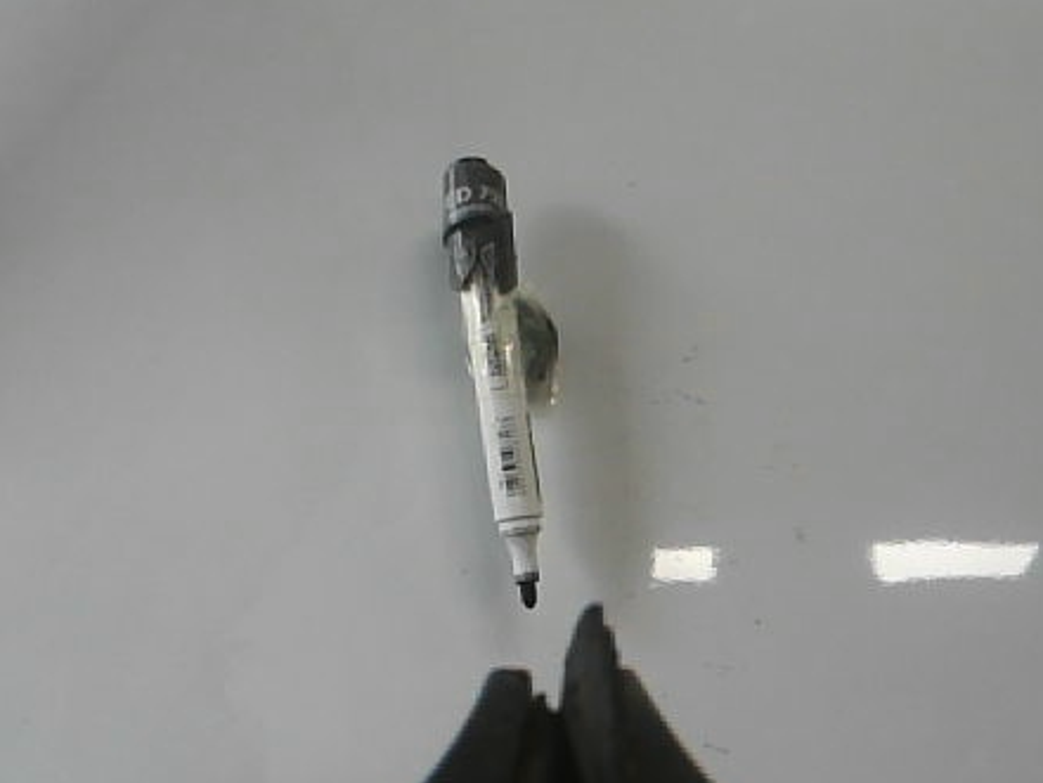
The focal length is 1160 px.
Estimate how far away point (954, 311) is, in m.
0.372
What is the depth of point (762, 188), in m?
0.380
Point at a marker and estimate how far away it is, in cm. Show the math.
Pixel: (478, 221)
Edge pixels: (470, 159), (514, 578)
Size in pixels = sqrt((514 - 470)^2 + (578 - 159)^2) = 421 px
Actual size ≈ 12.1 cm
Distance from the camera = focal length * actual size / size in pixels = 1160 * 12.1 / 421 = 33.3 cm
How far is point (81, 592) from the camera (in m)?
0.362
